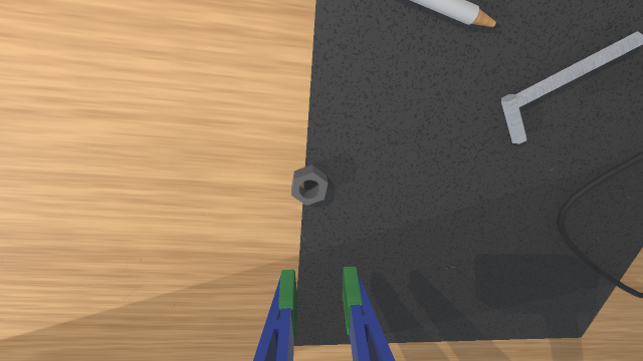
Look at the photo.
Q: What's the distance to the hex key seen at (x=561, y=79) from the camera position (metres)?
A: 0.178 metres
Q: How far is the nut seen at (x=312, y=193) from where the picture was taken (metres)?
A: 0.200 metres
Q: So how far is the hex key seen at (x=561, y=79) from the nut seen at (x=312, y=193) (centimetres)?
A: 14.7 centimetres
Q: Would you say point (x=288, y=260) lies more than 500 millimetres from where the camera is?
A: No
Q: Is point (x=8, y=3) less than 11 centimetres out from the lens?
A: No
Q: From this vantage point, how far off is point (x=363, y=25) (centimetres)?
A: 16.3 centimetres
